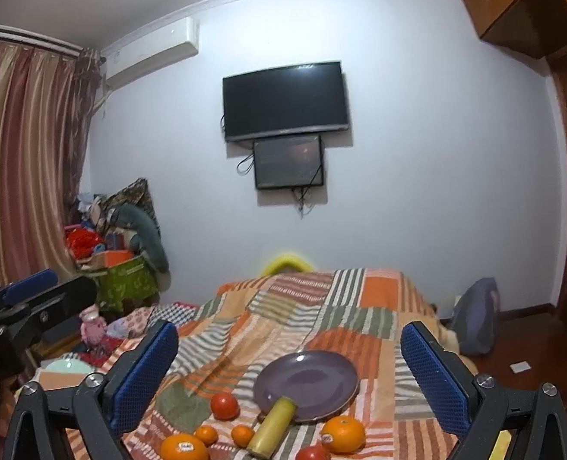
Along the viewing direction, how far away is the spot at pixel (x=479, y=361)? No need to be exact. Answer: around 106 cm
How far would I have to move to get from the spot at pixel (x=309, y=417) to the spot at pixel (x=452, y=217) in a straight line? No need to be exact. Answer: around 146 cm
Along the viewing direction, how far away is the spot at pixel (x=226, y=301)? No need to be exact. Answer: around 81 cm
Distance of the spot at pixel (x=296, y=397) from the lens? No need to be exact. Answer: around 40 cm
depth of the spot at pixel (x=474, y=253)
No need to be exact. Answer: around 136 cm
